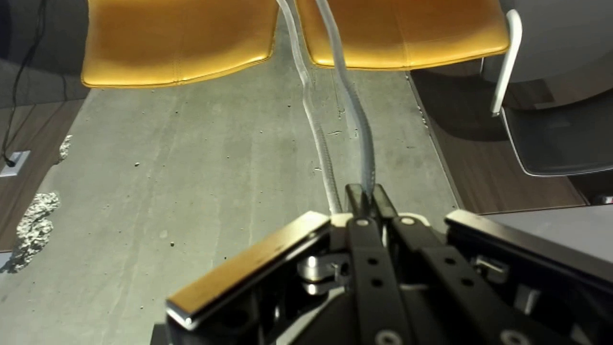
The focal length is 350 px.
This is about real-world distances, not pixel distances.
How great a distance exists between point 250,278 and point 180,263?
469 mm

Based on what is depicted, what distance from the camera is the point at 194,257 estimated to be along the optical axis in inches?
20.61

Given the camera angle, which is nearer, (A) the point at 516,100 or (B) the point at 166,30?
(B) the point at 166,30

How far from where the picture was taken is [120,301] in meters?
0.491

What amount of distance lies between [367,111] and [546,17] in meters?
0.885

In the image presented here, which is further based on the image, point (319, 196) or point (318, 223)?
point (319, 196)

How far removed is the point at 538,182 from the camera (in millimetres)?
1309

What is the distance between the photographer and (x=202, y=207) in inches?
22.92

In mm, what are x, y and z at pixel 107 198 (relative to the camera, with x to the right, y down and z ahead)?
(-346, 44, 612)

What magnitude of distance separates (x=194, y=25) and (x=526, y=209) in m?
1.234

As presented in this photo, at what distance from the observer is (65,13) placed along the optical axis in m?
1.502

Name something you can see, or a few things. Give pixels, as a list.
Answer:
- white rope (357, 110)

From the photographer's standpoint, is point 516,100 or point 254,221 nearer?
point 254,221

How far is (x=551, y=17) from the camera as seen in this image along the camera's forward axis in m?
1.137

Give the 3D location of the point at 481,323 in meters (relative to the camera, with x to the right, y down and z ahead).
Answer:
(0.037, 0.032, 0.074)

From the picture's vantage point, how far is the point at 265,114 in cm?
70.8

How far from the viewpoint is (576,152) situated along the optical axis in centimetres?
117.5

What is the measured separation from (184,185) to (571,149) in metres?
1.246
